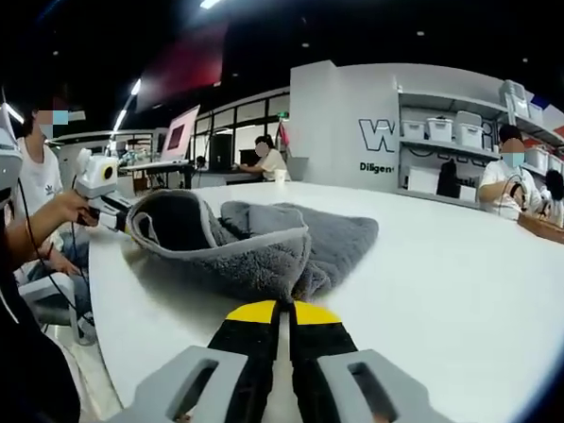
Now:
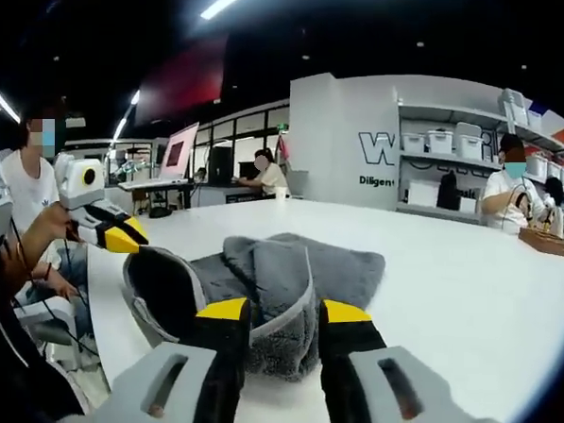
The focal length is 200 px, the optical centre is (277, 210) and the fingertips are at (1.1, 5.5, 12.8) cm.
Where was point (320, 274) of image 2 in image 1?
[312, 231]
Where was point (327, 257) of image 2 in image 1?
[320, 220]
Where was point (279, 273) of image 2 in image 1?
[272, 227]
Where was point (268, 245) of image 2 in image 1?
[264, 207]
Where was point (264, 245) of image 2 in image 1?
[260, 207]
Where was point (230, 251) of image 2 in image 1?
[227, 213]
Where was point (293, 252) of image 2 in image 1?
[288, 214]
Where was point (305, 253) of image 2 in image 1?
[300, 215]
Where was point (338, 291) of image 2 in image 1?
[328, 246]
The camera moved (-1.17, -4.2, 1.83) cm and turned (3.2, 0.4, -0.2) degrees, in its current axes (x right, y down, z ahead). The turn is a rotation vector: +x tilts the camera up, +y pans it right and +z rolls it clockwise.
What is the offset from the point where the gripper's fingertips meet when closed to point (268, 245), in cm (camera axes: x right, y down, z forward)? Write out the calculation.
Same point in image 1: (264, 207)
Lens distortion: small
With the camera's turn undone = (264, 207) rotated by (-3.2, -0.4, 0.2) degrees = (263, 218)
Shift in y = 218 - 245 = -27 px
Pixels from centre = 218 - 210 = 8 px
Depth = (focal length · move down - pixels from centre · move ahead) / shift = (200 · (-4.2) - 8 · 1.83) / (-27) = (-840 - 14.64) / (-27) = -854.64 / (-27) = 31.7 cm
Right of the camera = (x - centre x) · depth / focal length = (268 - 277) · 31.7 / 200 = -1.4 cm
Down from the camera = (y - centre y) · depth / focal length = (245 - 210) · 31.7 / 200 = 5.5 cm
From the fingertips = (right, down, depth) - fingertips = (-1.4, 5.5, 31.7) - (1.1, 5.5, 12.8) = (-2.5, 0.0, 18.9) cm
Between the fingers? no
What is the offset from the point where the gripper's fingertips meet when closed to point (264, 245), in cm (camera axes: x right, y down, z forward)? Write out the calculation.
Same point in image 1: (260, 207)
Lens distortion: small
With the camera's turn undone = (260, 207) rotated by (-3.2, -0.4, 0.2) degrees = (259, 218)
Shift in y = 218 - 245 = -27 px
Pixels from centre = 218 - 210 = 8 px
Depth = (focal length · move down - pixels from centre · move ahead) / shift = (200 · (-4.2) - 8 · 1.83) / (-27) = (-840 - 14.64) / (-27) = -854.64 / (-27) = 31.7 cm
Right of the camera = (x - centre x) · depth / focal length = (264 - 277) · 31.7 / 200 = -2.1 cm
Down from the camera = (y - centre y) · depth / focal length = (245 - 210) · 31.7 / 200 = 5.5 cm
From the fingertips = (right, down, depth) - fingertips = (-2.1, 5.5, 31.7) - (1.1, 5.5, 12.8) = (-3.2, 0.0, 18.9) cm
Between the fingers? no
